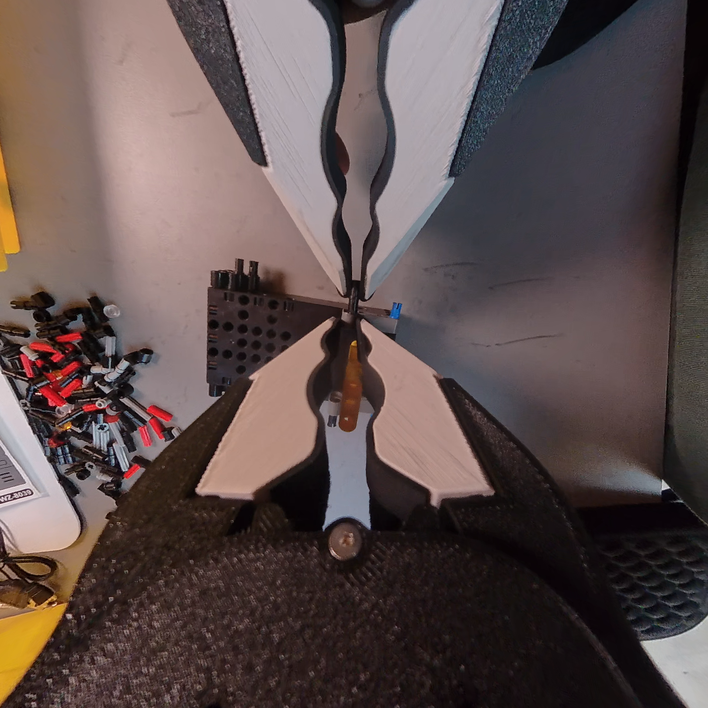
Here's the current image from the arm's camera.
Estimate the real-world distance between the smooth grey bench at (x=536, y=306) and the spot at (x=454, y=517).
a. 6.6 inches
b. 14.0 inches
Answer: a
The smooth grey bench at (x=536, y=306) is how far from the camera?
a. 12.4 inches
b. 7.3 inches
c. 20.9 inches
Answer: b
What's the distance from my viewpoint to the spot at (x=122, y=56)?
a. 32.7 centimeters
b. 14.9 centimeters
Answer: b
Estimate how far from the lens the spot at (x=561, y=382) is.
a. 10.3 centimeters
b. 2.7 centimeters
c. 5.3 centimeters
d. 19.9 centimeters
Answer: d
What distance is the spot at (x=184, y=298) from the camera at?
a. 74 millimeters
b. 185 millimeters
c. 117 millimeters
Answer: b
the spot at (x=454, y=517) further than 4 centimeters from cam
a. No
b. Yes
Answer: b
